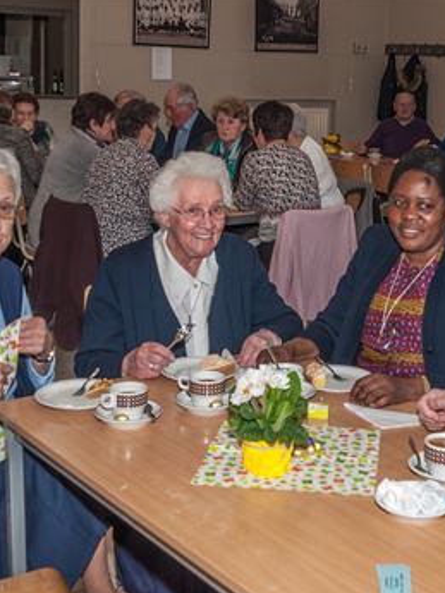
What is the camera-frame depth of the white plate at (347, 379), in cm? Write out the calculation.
Opposite edges: (325, 369), (369, 372)
Actual span parallel to the image plane ≈ 12.0 cm
Apparent span = sqrt((369 - 325)^2 + (372 - 369)^2) = 44 px
Focal length ≈ 1030 px
Depth = focal length * actual span / apparent span = 1030 * 12.0 / 44 = 280.9 cm
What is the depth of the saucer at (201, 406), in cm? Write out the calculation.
Opposite edges: (176, 403), (227, 405)
Actual span parallel to the image plane ≈ 12.3 cm
Apparent span = sqrt((227 - 176)^2 + (405 - 403)^2) = 51 px
Depth = focal length * actual span / apparent span = 1030 * 12.3 / 51 = 248.4 cm
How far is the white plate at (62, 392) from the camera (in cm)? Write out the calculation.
Opposite edges: (33, 397), (99, 397)
Actual span parallel to the image plane ≈ 16.0 cm
Apparent span = 99 - 33 = 66 px
Depth = focal length * actual span / apparent span = 1030 * 16.0 / 66 = 249.7 cm
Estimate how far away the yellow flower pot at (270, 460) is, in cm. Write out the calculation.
Opposite edges: (241, 460), (291, 460)
Actual span parallel to the image plane ≈ 10.2 cm
Apparent span = 291 - 241 = 50 px
Depth = focal length * actual span / apparent span = 1030 * 10.2 / 50 = 210.1 cm
